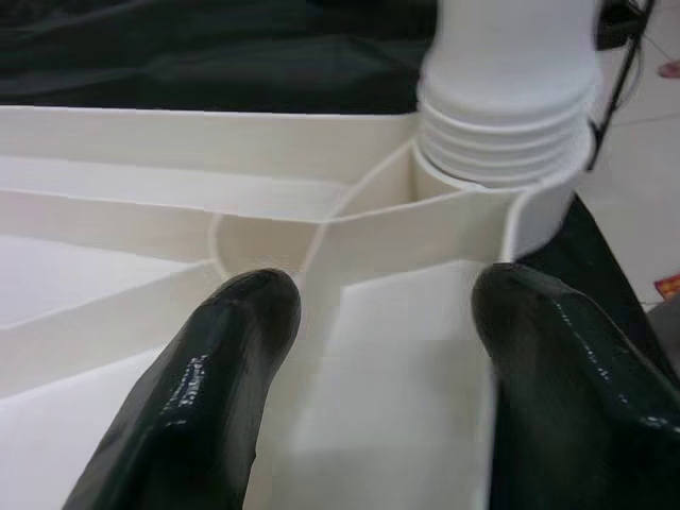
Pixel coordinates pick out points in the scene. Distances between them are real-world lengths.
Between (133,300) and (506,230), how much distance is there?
0.116m

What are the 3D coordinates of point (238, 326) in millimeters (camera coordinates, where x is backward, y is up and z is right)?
(-70, -12, -17)

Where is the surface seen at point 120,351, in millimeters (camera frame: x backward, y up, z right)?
(-139, -31, -72)

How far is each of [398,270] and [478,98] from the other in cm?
5.8

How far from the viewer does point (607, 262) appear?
0.137 m

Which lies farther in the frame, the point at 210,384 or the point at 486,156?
the point at 486,156

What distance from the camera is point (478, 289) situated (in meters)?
0.099

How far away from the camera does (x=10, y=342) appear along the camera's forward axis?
0.135m

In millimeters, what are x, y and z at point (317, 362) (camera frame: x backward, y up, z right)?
(-132, -33, -9)

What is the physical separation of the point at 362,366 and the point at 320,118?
10.1 cm

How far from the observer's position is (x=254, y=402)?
0.242ft

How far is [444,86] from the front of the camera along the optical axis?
128mm

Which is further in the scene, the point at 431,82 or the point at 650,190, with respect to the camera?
the point at 650,190

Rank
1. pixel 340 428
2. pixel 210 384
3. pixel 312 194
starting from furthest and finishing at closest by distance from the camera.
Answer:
pixel 312 194 > pixel 340 428 > pixel 210 384

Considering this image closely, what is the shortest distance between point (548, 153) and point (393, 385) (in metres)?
0.082

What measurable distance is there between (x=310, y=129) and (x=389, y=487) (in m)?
0.134

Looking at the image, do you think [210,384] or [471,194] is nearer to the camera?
[210,384]

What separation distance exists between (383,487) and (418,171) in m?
0.097

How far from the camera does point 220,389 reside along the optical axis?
0.061 metres

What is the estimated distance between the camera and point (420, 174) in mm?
148

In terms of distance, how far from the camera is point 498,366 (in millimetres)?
91

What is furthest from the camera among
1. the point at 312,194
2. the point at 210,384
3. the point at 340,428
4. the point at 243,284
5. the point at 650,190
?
the point at 650,190

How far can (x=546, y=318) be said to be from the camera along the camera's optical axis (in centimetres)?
7.2
